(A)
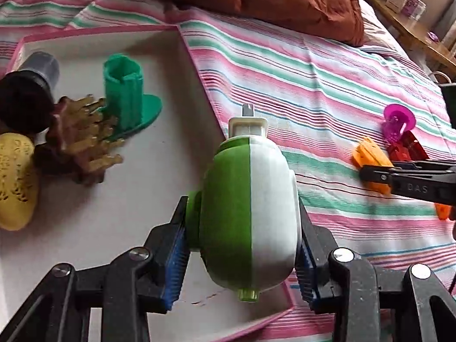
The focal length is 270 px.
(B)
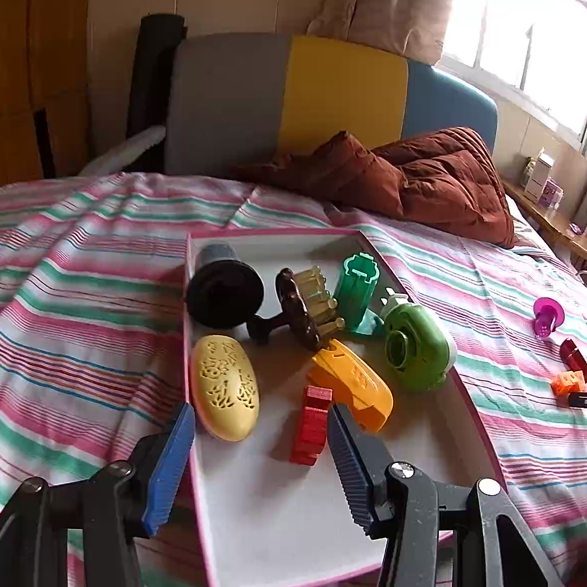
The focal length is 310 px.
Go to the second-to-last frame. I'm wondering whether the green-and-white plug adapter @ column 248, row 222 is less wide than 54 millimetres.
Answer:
Yes.
